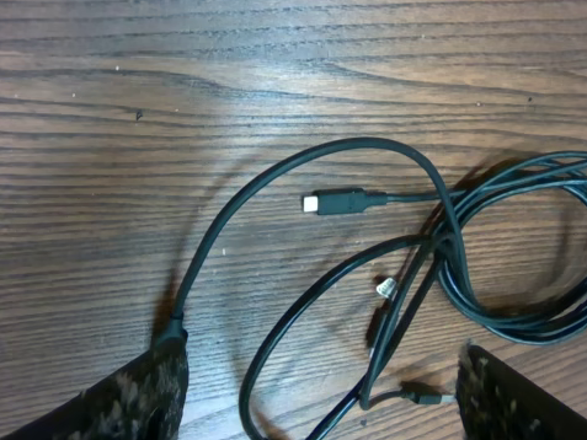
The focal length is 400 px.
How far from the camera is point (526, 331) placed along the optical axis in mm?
226

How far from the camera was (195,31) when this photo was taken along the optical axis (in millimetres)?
165

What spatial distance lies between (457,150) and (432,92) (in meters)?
0.033

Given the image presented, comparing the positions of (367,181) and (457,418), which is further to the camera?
(457,418)

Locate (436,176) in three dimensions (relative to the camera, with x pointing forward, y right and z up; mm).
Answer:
(192, 71, 22)

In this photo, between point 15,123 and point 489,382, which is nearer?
point 489,382

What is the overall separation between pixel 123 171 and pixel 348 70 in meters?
0.107

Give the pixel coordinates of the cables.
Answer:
(444,232)

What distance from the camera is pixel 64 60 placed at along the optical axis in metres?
0.158

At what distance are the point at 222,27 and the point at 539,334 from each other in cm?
23.6

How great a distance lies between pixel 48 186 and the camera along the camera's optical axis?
168mm

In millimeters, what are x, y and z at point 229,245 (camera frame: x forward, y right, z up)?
(190, -29, -12)

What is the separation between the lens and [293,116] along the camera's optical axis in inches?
7.13

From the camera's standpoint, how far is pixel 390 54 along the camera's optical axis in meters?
0.184

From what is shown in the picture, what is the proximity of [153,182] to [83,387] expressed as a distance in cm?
10.1

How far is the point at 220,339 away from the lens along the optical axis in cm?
20.0

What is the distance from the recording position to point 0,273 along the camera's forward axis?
172mm
